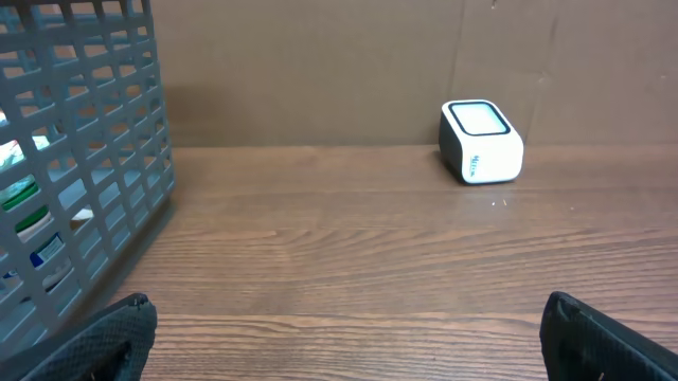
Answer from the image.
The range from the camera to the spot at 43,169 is 22.6 cm.
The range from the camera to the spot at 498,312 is 29.8 cm.
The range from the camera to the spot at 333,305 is 31.0 cm.
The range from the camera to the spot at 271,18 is 53.6 cm.
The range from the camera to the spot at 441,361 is 26.1 cm.
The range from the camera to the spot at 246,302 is 31.5 cm.
